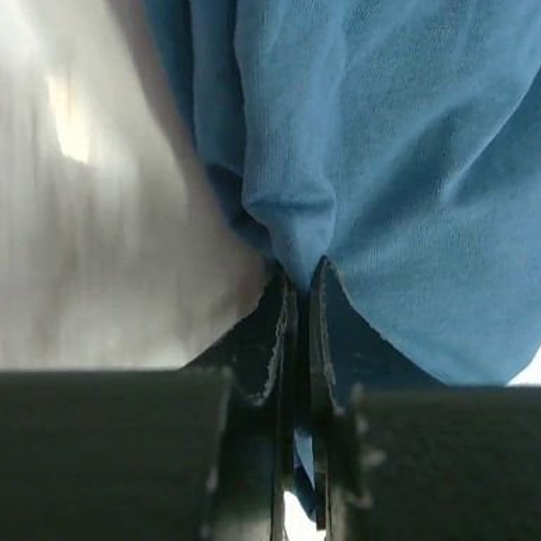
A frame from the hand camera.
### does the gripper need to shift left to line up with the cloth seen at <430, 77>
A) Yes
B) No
B)

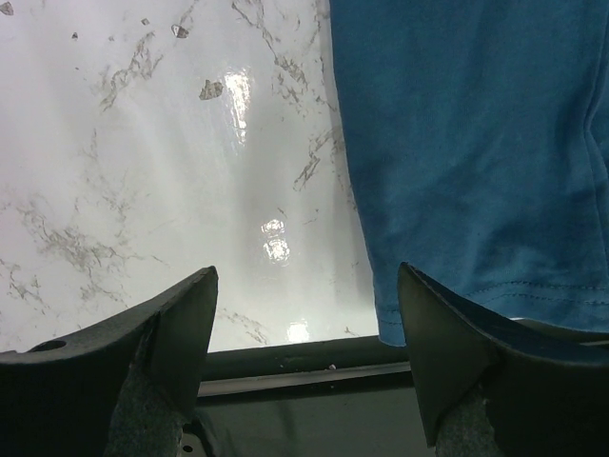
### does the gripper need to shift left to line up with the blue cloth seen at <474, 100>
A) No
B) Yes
A)

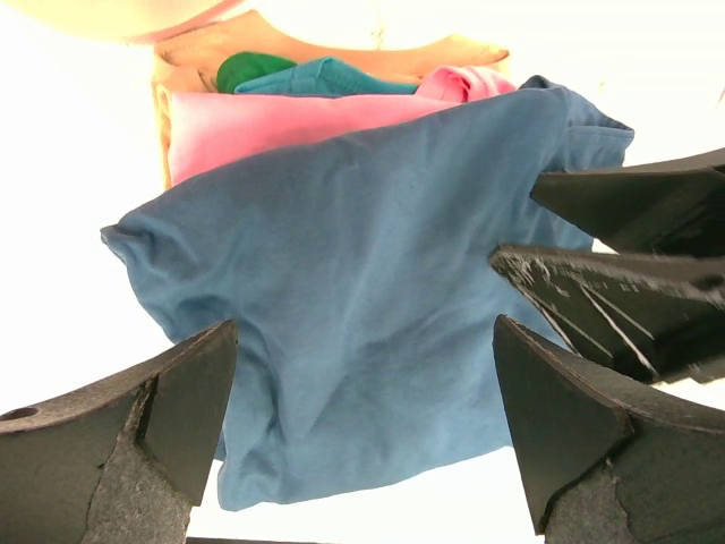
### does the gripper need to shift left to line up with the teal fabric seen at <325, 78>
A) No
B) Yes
B)

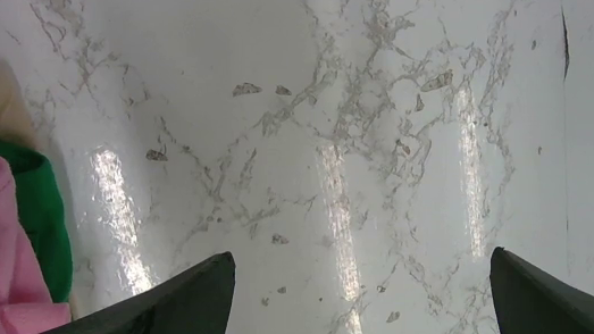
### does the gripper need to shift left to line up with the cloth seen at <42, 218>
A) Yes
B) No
A)

